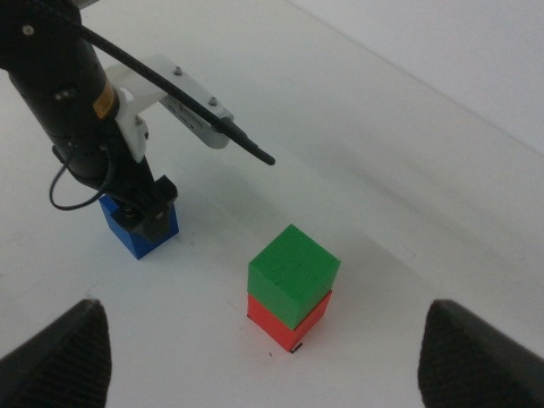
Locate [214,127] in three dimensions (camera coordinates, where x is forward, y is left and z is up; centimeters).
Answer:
(38.7, 4.3, 5.8)

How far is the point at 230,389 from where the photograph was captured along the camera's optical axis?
1.418 feet

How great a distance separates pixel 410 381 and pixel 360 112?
0.31m

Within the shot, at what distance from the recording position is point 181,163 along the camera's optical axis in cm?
55.7

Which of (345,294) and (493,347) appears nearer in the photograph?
(493,347)

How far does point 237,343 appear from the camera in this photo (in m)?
0.45

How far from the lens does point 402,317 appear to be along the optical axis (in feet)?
1.58

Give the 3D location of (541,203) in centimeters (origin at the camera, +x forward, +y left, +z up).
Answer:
(56.8, -28.5, 0.1)

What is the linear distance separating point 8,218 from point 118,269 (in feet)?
0.43

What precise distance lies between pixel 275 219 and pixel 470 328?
42.7 cm

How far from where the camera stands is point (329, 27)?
699 millimetres

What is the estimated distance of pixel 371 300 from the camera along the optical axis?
1.603 ft

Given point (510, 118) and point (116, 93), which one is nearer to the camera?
point (116, 93)

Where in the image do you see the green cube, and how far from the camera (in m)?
(294, 270), 0.379 m

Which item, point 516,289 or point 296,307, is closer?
point 296,307

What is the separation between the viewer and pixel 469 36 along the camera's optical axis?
0.57 meters

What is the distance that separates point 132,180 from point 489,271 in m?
0.35

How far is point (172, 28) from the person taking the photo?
67.9 cm
